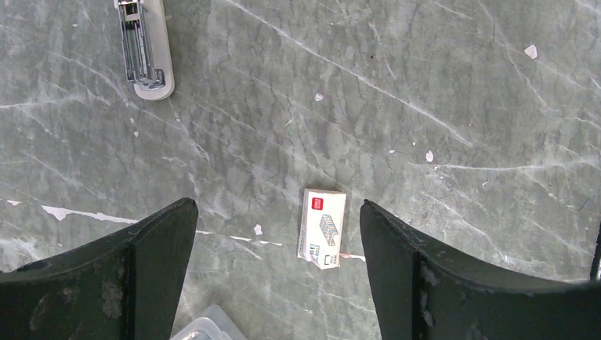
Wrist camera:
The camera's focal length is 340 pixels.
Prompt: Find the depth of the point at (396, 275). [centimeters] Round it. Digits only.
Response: 10

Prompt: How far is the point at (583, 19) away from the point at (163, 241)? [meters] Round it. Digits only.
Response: 0.32

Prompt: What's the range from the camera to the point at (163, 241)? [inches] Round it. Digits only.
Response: 4

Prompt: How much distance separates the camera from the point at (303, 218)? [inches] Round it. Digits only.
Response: 10

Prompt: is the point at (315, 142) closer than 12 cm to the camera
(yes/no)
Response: No.

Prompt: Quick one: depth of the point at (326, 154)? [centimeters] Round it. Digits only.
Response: 26

